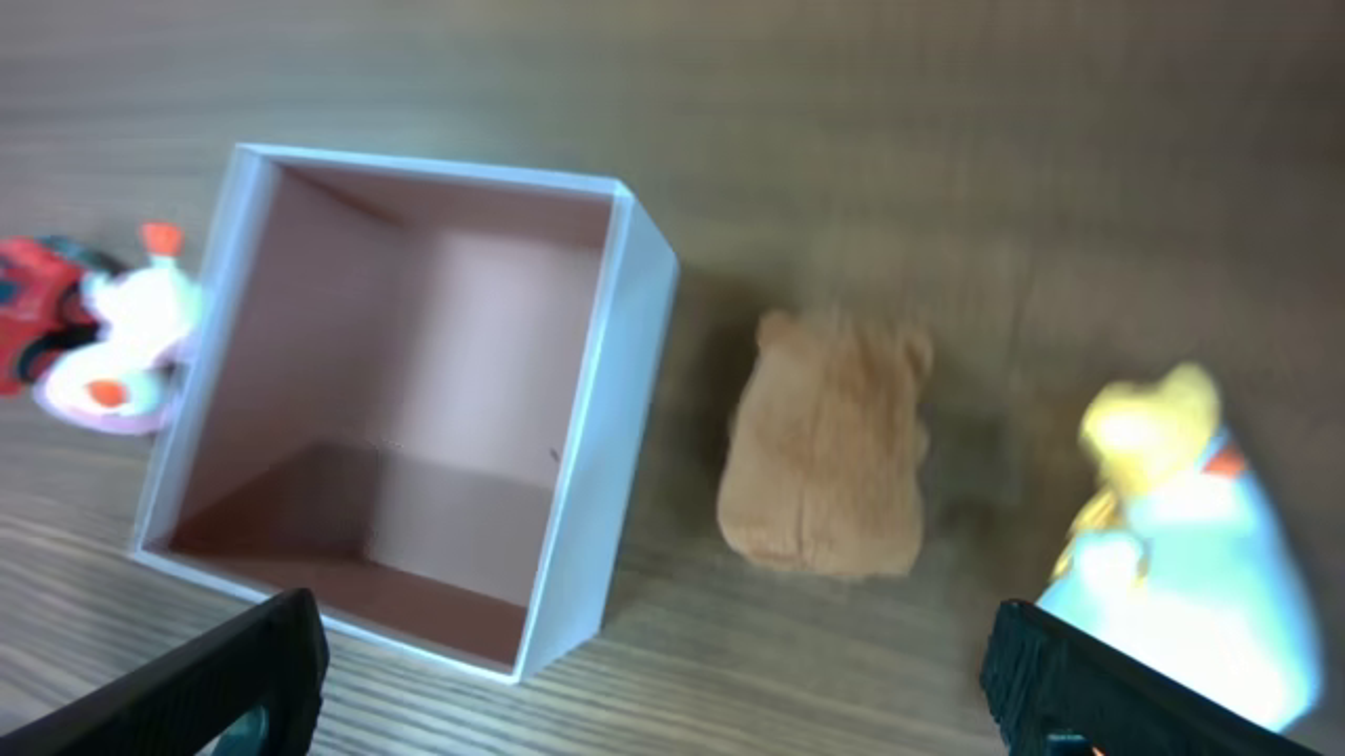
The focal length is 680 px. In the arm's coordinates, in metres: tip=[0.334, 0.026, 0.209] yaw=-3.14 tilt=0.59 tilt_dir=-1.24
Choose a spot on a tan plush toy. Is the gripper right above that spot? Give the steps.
Tan plush toy: at (820, 494)
Spot straight below the gripper: (762, 525)
Offset right in the image ≈ 0.021 m
Offset up in the image ≈ 0.011 m
Image right, in the arm's axes = (cos(yaw), sin(yaw)) = (cos(-3.14), sin(-3.14)) = (-1.000, -0.002)
Image up, in the arm's axes = (-sin(yaw), cos(yaw)) = (0.002, -1.000)
Move = offset right · image right + offset up · image up = 0.021 · (-1.000, -0.002) + 0.011 · (0.002, -1.000) = (-0.021, -0.011) m
New position = tip + move = (0.334, 0.026) + (-0.021, -0.011) = (0.313, 0.015) m
Distance to move = √((-0.021)² + (-0.011)²) = 0.024 m
Lined up (within 0.02 m)? 0.024 ≥ 0.02, so no
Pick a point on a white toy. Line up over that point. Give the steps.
White toy: at (106, 389)
Spot straight below the gripper: (762, 525)
Offset right in the image ≈ -0.359 m
Offset up in the image ≈ 0.061 m
Image right, in the arm's axes = (cos(yaw), sin(yaw)) = (cos(-3.14), sin(-3.14)) = (-1.000, -0.002)
Image up, in the arm's axes = (-sin(yaw), cos(yaw)) = (0.002, -1.000)
Move = offset right · image right + offset up · image up = -0.359 · (-1.000, -0.002) + 0.061 · (0.002, -1.000) = (0.359, -0.060) m
New position = tip + move = (0.334, 0.026) + (0.359, -0.060) = (0.693, -0.034) m
Distance to move = √(0.359² + (-0.060)²) = 0.364 m
Already lined up (within 0.02 m)? 0.364 ≥ 0.02, so no
